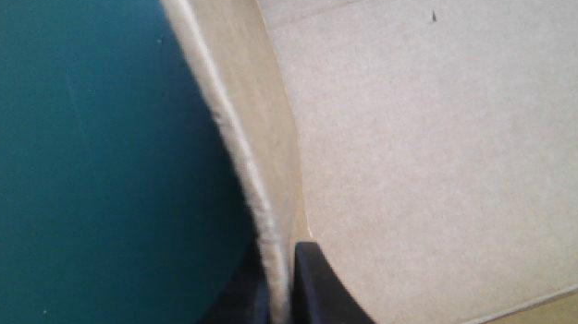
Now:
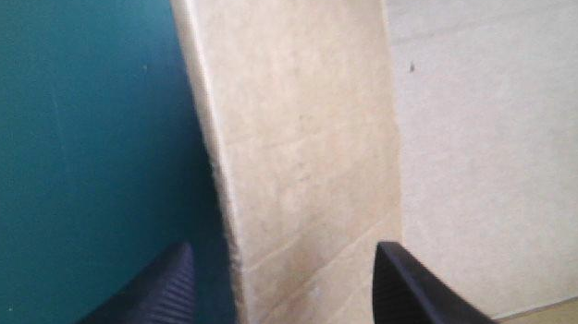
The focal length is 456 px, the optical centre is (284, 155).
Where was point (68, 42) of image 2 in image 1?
[63, 14]
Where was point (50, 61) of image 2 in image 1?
[46, 37]
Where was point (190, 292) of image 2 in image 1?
on the gripper
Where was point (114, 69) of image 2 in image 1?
[114, 38]
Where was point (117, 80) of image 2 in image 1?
[120, 50]
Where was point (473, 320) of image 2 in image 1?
on the gripper
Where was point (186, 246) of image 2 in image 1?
on the gripper
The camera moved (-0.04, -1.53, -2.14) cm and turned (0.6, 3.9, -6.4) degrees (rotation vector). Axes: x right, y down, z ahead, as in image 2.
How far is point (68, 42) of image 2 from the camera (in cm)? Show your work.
Same point in image 1: (63, 14)
Lens distortion: small
Without the rotation = (63, 14) rotated by (-0.6, -3.9, 6.4) degrees = (42, -12)
Parallax in y = -12 − 42 = -54 px
Pixels from centre = -12 − 155 = -167 px
Depth = (focal length × move down − pixels from centre × move ahead) ÷ parallax = (456 × (-1.53) − (-167) × (-2.14)) ÷ (-54) = (-697.68 − 357.38) ÷ (-54) = -1055.06 ÷ (-54) = 19.5 cm
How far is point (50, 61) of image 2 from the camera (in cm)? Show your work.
Same point in image 1: (46, 37)
Lens distortion: small
Without the rotation = (46, 37) rotated by (-0.6, -3.9, 6.4) degrees = (21, 9)
Parallax in y = 9 − 61 = -52 px
Pixels from centre = 9 − 155 = -146 px
Depth = (focal length × move down − pixels from centre × move ahead) ÷ parallax = (456 × (-1.53) − (-146) × (-2.14)) ÷ (-52) = (-697.68 − 312.44) ÷ (-52) = -1010.12 ÷ (-52) = 19.4 cm
